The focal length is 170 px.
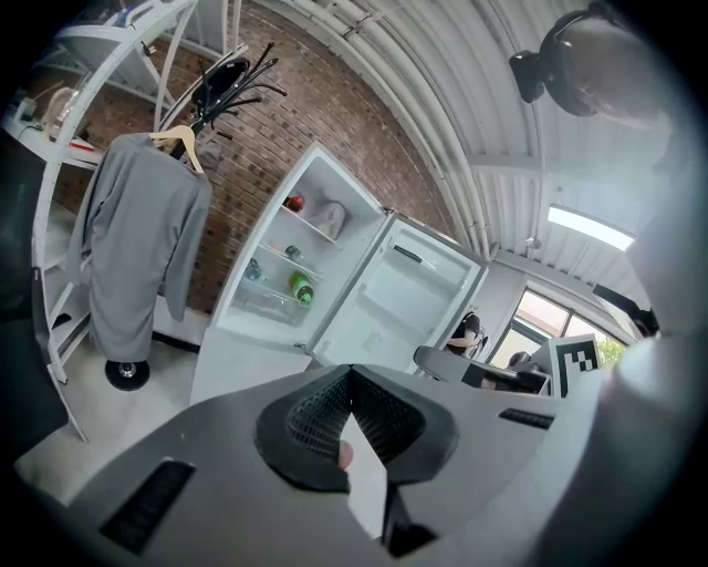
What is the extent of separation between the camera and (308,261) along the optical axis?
1.121 metres

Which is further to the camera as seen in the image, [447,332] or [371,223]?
[371,223]

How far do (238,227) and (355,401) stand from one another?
3.883ft

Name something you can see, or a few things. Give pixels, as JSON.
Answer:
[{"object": "open fridge", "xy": [290, 267]}]

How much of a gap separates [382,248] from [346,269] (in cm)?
21.5

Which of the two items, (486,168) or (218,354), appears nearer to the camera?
(218,354)

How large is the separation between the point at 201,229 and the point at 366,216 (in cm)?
76.0

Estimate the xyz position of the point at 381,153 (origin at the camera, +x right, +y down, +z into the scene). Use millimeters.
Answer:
(243, -1104, 1197)

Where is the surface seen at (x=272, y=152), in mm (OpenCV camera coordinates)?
(-504, -831, 837)

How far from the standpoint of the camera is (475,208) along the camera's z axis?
1579 millimetres

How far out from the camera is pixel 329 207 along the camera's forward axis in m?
0.884

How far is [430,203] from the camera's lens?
171.0 cm

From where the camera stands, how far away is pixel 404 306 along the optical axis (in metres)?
0.673

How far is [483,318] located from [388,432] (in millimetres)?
3135

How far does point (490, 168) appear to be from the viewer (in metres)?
1.123

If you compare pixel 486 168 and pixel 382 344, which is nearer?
pixel 382 344

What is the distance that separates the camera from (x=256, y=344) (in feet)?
2.092

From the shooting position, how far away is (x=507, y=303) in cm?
212.6
